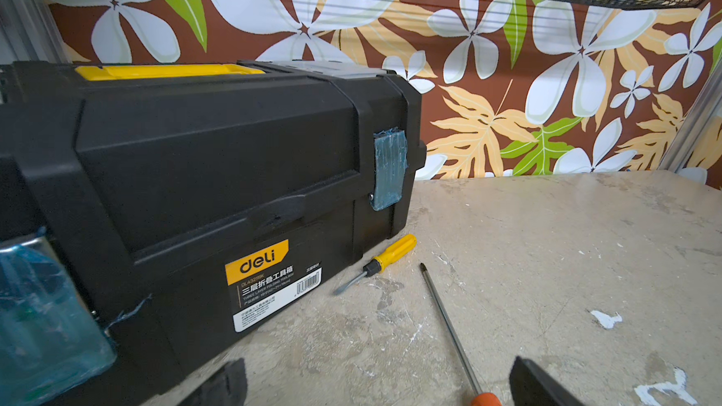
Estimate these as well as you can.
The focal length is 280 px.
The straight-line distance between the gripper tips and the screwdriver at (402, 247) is 0.239m.
